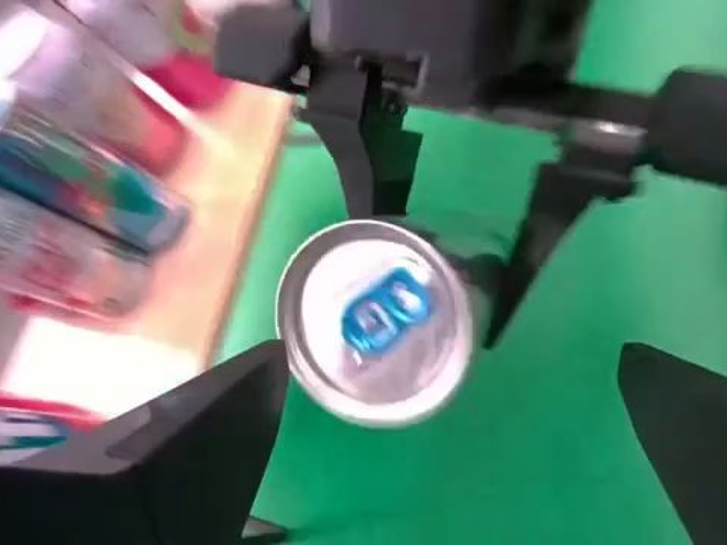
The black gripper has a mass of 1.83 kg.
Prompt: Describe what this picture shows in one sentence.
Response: A can with a blue pull tab, seen from its top, is among black gripper parts over a green surface, with more cans blurred on the left.

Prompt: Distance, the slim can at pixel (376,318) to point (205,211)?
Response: 0.28 meters

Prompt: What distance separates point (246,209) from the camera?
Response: 0.36 meters

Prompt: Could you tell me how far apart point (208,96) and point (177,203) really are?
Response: 0.10 meters

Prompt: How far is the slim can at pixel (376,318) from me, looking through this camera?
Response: 0.13 meters

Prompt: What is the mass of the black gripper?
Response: 1.83 kg

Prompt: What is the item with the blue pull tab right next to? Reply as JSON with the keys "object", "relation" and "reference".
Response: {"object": "can with a blue pull tab", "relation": "next to", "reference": "black gripper fingers"}

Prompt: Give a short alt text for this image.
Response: Can top among black gripper fingers

